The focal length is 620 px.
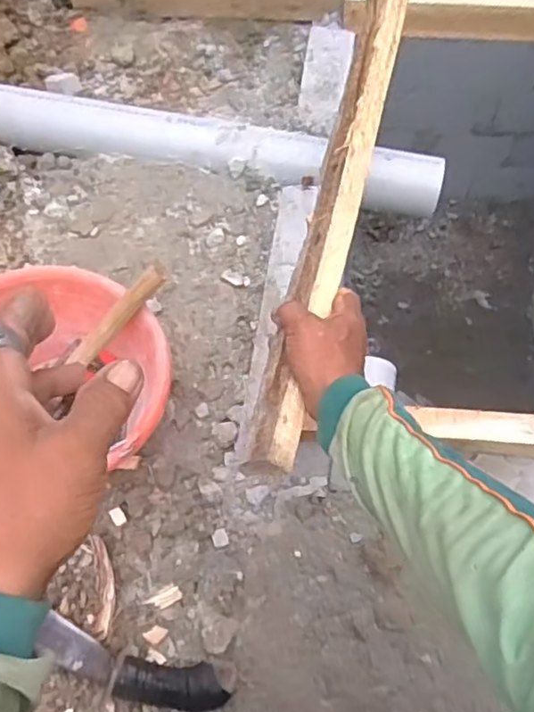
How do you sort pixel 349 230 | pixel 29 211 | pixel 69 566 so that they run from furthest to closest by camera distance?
pixel 29 211, pixel 69 566, pixel 349 230

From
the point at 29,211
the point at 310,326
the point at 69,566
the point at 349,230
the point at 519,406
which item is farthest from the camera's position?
the point at 519,406

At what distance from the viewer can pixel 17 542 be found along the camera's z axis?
0.252 m

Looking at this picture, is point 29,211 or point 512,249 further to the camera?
point 512,249

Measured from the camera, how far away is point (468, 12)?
957 millimetres

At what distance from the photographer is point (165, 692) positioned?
2.056 ft

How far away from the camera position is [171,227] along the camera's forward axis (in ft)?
2.942

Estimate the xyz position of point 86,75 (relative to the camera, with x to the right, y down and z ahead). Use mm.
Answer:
(-283, -436, 1019)

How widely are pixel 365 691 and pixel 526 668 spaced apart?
1.284 ft

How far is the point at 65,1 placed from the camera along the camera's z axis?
3.555 feet

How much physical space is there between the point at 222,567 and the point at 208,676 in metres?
0.123

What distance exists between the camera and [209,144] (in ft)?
3.046

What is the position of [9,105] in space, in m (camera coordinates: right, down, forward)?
(-0.374, -0.361, 0.946)

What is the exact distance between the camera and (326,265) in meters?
0.599

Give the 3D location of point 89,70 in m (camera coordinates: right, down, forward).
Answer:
(-0.279, -0.447, 1.025)

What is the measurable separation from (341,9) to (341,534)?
81.7 centimetres

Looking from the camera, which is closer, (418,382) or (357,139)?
(357,139)

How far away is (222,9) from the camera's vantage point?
1.069 meters

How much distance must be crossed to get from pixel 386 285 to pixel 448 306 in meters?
0.260

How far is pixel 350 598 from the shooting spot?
68.4cm

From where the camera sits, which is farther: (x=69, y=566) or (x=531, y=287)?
(x=531, y=287)

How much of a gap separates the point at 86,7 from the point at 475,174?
1.806 meters

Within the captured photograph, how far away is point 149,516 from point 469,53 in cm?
195.0
